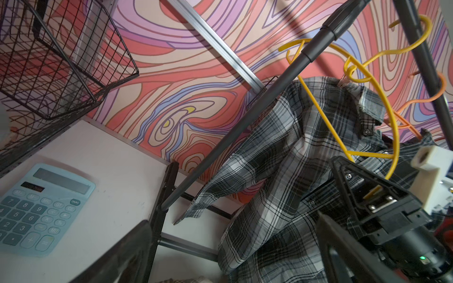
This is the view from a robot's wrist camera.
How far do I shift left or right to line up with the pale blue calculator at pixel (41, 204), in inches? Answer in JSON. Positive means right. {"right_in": -14.8}
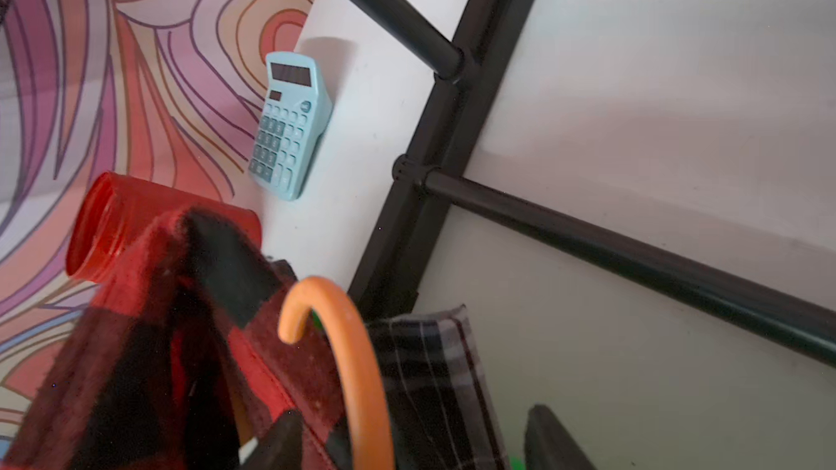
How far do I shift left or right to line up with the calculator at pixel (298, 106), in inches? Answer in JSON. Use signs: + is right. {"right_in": -5.5}
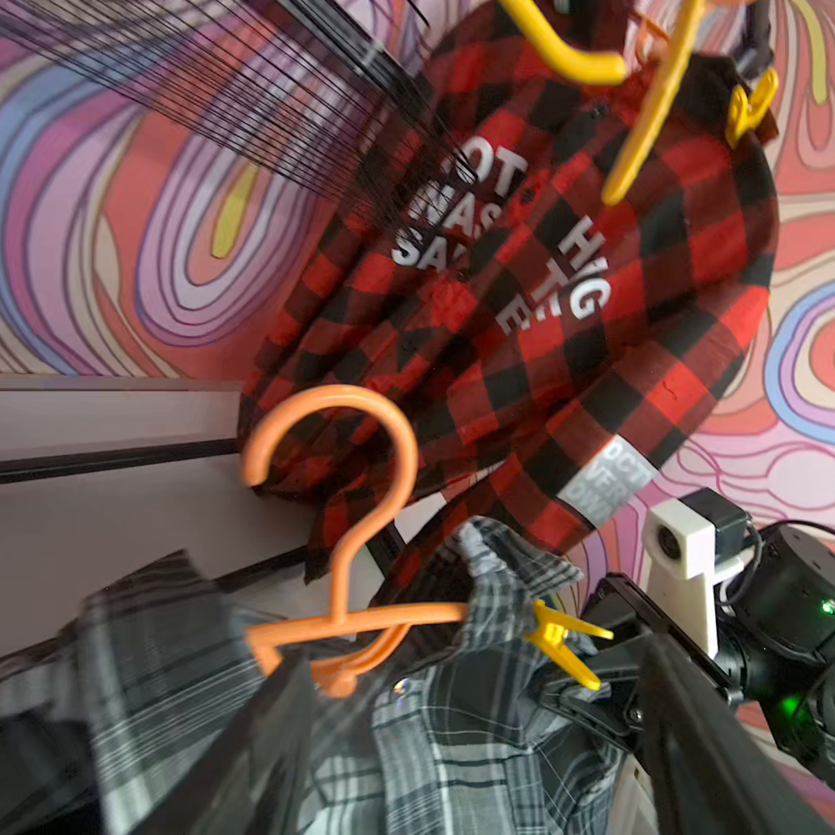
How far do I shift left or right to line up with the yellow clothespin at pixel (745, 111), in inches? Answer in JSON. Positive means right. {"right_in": 7.7}
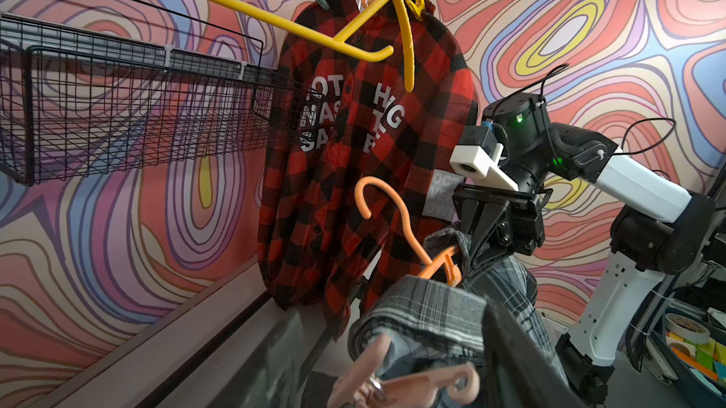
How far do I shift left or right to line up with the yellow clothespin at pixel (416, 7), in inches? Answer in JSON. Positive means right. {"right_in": 2.1}
